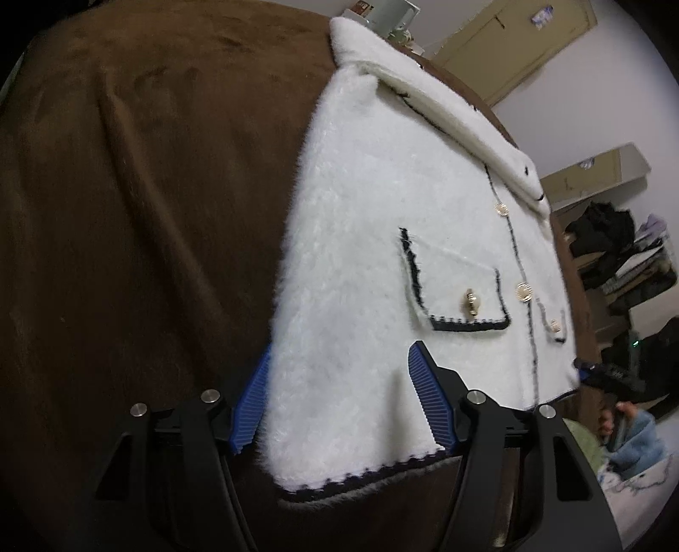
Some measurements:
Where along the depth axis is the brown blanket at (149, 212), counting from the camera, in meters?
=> Its depth is about 0.087 m.
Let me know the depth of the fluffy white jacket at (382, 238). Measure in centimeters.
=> Roughly 13.3 cm from the viewpoint.
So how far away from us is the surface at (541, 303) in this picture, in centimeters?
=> About 24.0 cm from the camera.
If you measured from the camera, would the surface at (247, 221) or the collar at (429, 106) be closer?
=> The surface at (247, 221), it seems.
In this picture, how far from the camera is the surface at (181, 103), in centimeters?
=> That's 10.8 cm.
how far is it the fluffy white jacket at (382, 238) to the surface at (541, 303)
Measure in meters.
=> About 0.247 m apart.
